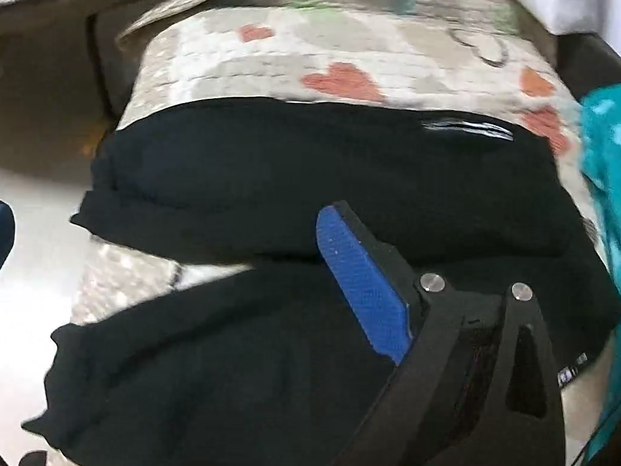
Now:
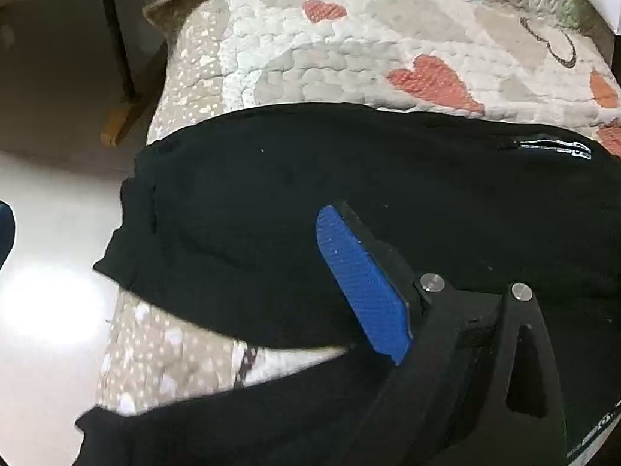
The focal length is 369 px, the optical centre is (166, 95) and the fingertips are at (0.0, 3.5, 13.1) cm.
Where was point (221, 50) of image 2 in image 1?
[171, 65]
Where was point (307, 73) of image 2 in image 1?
[234, 78]
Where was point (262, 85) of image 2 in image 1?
[198, 88]
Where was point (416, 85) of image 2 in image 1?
[325, 84]
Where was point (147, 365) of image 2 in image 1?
[106, 287]
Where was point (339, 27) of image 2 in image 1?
[266, 45]
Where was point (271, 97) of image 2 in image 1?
[203, 95]
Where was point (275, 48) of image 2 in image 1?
[211, 62]
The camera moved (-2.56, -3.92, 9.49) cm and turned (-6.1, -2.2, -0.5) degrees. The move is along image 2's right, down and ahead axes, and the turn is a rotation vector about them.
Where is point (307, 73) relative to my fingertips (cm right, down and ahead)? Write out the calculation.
Match in image 1: (234, 78)
Lens distortion: too large to triangulate
Depth: about 27.4 cm
Right of the camera: about 11.1 cm
Down from the camera: about -1.7 cm
From the fingertips = (right, down, depth) - fingertips = (11.1, -1.7, 27.4) - (0.0, 3.5, 13.1) = (11.1, -5.2, 14.3) cm
If I closed now, would that point be between the fingertips? no
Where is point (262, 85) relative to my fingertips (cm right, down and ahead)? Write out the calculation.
Match in image 1: (198, 88)
Lens distortion: small
With the camera's turn undone = (198, 88) rotated by (6.1, 2.2, 0.5) degrees = (213, 49)
Shift in x = 213 - 262 = -49 px
Pixels from centre = 213 - 166 = 47 px
Depth = (focal length * move right - pixels from centre * move ahead) / shift = (369 * (-2.56) - 47 * 9.49) / (-49) = (-944.64 - 446.03) / (-49) = -1390.67 / (-49) = 28.4 cm
Right of the camera: about 7.6 cm
Down from the camera: about -0.8 cm
From the fingertips = (right, down, depth) - fingertips = (7.6, -0.8, 28.4) - (0.0, 3.5, 13.1) = (7.6, -4.3, 15.3) cm
If I closed now, would that point be between the fingertips? no
